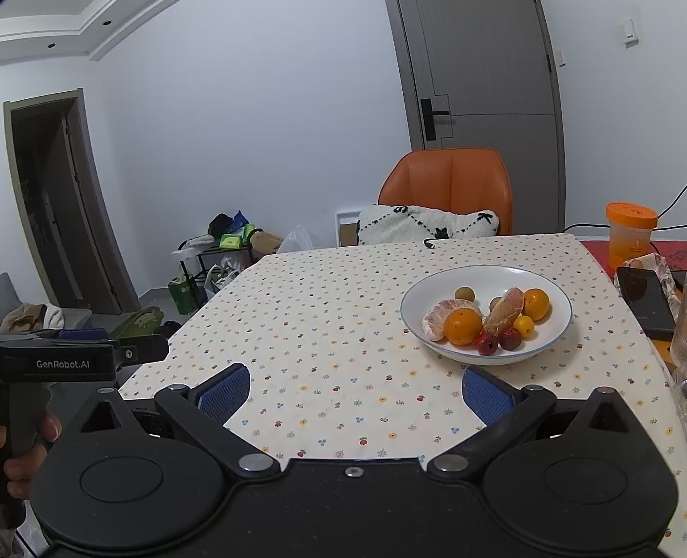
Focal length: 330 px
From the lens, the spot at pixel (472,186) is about 39.5 in away.
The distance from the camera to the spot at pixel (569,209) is 60.5 in.
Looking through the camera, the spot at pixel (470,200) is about 40.0 in away.
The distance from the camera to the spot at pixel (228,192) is 82.6 in.
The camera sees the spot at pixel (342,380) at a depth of 13.7 in.
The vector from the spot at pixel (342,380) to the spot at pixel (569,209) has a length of 71.3 in.
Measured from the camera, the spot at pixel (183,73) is 70.0 in away.
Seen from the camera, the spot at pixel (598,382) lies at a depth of 9.8 in.
